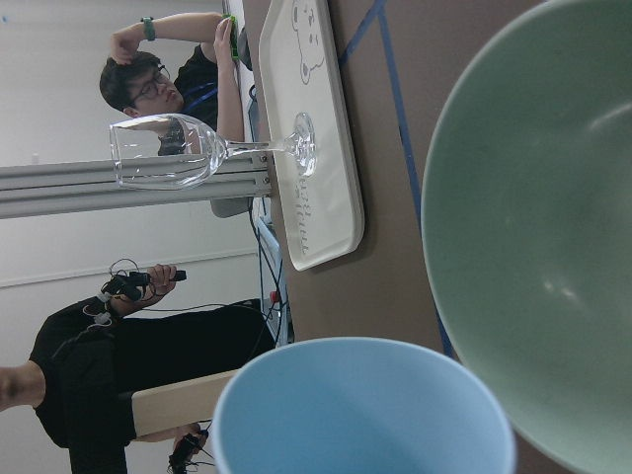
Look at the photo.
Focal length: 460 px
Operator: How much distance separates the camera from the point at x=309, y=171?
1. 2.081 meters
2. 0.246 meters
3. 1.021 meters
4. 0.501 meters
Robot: 4. 0.501 meters
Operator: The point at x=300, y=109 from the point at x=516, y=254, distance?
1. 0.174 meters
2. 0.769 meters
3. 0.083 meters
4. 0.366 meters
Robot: 4. 0.366 meters
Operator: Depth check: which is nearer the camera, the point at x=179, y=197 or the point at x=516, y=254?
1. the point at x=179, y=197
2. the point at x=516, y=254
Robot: 2. the point at x=516, y=254
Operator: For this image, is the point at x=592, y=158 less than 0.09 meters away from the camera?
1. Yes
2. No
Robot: 2. No
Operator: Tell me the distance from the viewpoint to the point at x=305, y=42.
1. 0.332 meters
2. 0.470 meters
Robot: 2. 0.470 meters
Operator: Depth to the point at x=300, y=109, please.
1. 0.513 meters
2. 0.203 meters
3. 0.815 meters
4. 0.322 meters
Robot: 1. 0.513 meters
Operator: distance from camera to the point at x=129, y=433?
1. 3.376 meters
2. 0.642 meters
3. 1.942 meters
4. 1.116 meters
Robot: 4. 1.116 meters
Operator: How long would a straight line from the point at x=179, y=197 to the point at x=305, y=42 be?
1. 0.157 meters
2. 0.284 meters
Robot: 2. 0.284 meters
